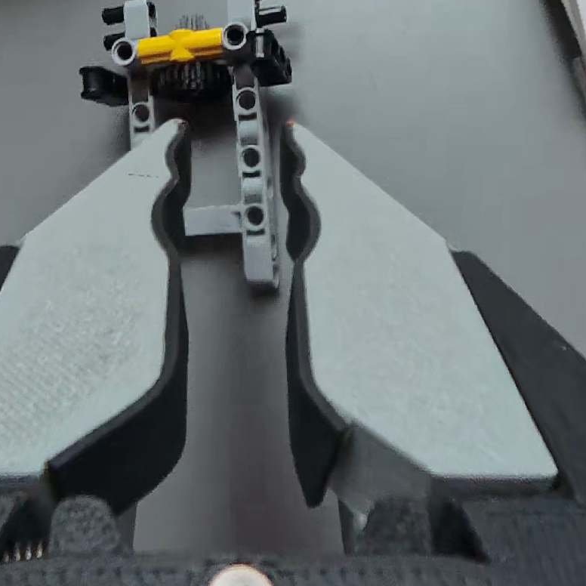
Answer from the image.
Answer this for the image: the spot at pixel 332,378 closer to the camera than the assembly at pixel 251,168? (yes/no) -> yes
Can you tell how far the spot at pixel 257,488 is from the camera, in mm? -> about 174 mm
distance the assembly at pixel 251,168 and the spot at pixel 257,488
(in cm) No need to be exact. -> about 9 cm
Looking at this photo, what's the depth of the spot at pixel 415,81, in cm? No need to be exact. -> about 16 cm
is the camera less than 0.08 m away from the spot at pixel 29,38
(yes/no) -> no
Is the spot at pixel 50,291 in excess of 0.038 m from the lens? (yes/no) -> yes
